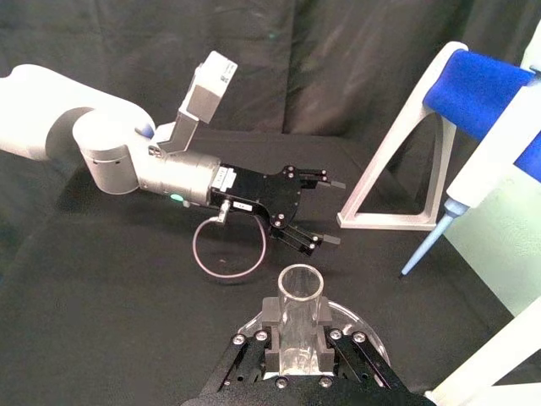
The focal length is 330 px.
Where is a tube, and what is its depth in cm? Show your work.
Location: (299, 281)
Edge pixels: (280, 319), (317, 319)
Size in pixels = 317 - 280 = 37 px
Physical size ≈ 1.6 cm
Distance = focal length · physical size / size in pixels = 330 · 1.6 / 37 = 14.3 cm
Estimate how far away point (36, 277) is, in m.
0.376
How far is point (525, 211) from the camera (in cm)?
69.0
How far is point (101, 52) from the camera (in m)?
0.659
